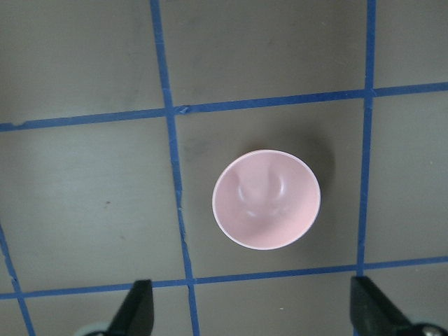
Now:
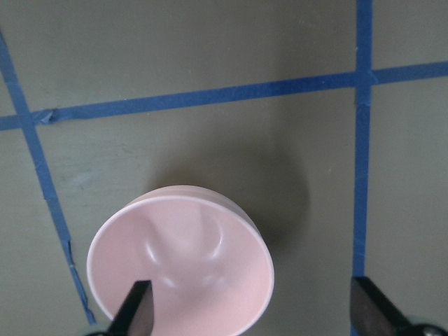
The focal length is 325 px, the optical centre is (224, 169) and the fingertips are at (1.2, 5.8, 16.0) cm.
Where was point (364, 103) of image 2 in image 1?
[369, 107]
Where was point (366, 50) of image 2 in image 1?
[370, 77]
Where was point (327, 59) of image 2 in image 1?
[349, 82]
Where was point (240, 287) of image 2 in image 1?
[292, 216]
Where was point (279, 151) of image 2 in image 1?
[318, 134]
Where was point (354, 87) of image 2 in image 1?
[363, 98]
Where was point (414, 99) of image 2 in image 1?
[397, 106]
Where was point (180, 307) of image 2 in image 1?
[258, 228]
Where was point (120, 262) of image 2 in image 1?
[224, 198]
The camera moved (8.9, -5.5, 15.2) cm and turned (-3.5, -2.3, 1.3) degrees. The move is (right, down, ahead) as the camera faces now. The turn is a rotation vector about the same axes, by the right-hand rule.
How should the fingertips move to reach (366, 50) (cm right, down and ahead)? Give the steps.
In image 1: (370, 77)
Lens distortion: small
Corrected for the turn = (370, 77) rotated by (3.5, 2.3, -1.3) degrees = (387, 50)
Parallax in x = 387 - 366 = 21 px
Pixels from centre = 387 - 224 = 163 px
Depth = (focal length * move right - pixels from centre * move ahead) / parallax = (325 * 8.9 - 163 * 15.2) / 21 = (2892.5 - 2477.6) / 21 = 414.9 / 21 = 19.8 cm
Right of the camera = (x - centre x) * depth / focal length = (366 - 224) * 19.8 / 325 = 8.7 cm
Down from the camera = (y - centre y) * depth / focal length = (50 - 169) * 19.8 / 325 = -7.2 cm
Offset = (right, down, depth) - fingertips = (8.7, -7.2, 19.8) - (1.2, 5.8, 16.0) = (7.5, -13.0, 3.8) cm
Between the fingers? no
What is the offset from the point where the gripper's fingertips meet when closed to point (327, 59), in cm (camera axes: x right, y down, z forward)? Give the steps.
In image 1: (349, 82)
Lens distortion: small
Corrected for the turn = (349, 82) rotated by (3.5, 2.3, -1.3) degrees = (364, 56)
Parallax in x = 364 - 327 = 37 px
Pixels from centre = 364 - 224 = 140 px
Depth = (focal length * move right - pixels from centre * move ahead) / parallax = (325 * 8.9 - 140 * 15.2) / 37 = (2892.5 - 2128) / 37 = 764.5 / 37 = 20.7 cm
Right of the camera = (x - centre x) * depth / focal length = (327 - 224) * 20.7 / 325 = 6.6 cm
Down from the camera = (y - centre y) * depth / focal length = (59 - 169) * 20.7 / 325 = -7.0 cm
Offset = (right, down, depth) - fingertips = (6.6, -7.0, 20.7) - (1.2, 5.8, 16.0) = (5.4, -12.8, 4.7) cm
Between the fingers? no
